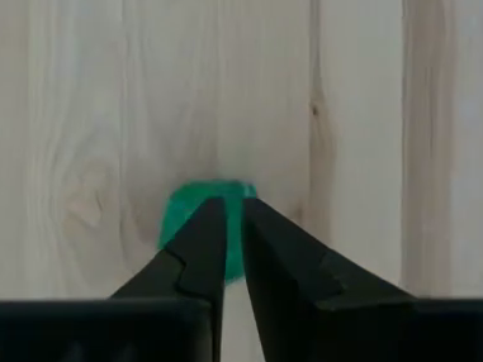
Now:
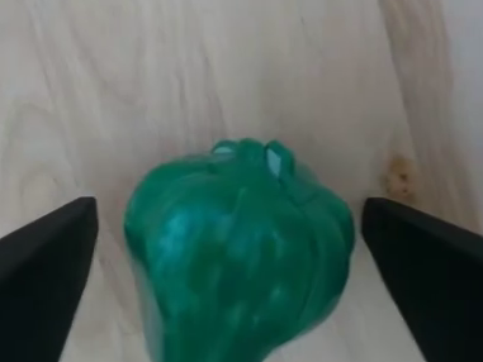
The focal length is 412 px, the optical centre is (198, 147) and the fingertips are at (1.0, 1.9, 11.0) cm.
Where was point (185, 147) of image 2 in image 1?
[192, 173]
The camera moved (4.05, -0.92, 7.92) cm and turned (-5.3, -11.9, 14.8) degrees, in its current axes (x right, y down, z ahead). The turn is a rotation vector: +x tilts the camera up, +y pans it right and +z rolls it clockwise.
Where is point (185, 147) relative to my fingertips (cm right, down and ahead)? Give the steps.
In image 1: (192, 173)
Lens distortion: small
Without the rotation = (192, 173) rotated by (5.3, 11.9, -14.8) degrees = (280, 125)
Shift in x = 280 - 185 = 95 px
Pixels from centre = 280 - 198 = 82 px
Depth = (focal length * move right - pixels from centre * move ahead) / shift = (412 * 4.05 - 82 * 7.92) / 95 = (1668.6 - 649.44) / 95 = 1019.16 / 95 = 10.7 cm
Right of the camera = (x - centre x) * depth / focal length = (185 - 198) * 10.7 / 412 = -0.3 cm
Down from the camera = (y - centre y) * depth / focal length = (147 - 147) * 10.7 / 412 = 0.0 cm
From the fingertips = (right, down, depth) - fingertips = (-0.3, 0.0, 10.7) - (1.0, 1.9, 11.0) = (-1.3, -1.9, -0.3) cm
Is that point where the fingertips would close? no
